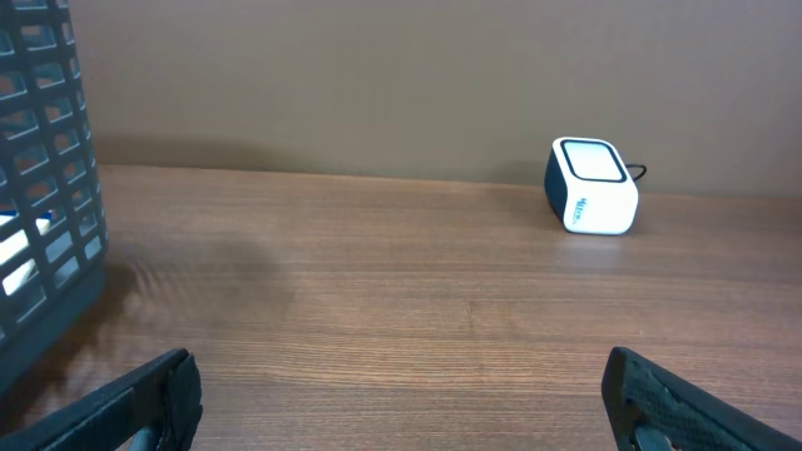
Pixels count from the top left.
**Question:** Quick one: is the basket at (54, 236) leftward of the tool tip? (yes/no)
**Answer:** yes

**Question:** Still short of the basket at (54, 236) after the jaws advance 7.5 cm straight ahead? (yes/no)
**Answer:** yes

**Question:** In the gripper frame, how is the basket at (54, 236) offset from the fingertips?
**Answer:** left 24.8 cm; down 6.0 cm; forward 18.4 cm

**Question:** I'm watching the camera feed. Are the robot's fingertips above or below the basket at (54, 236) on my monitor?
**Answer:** below

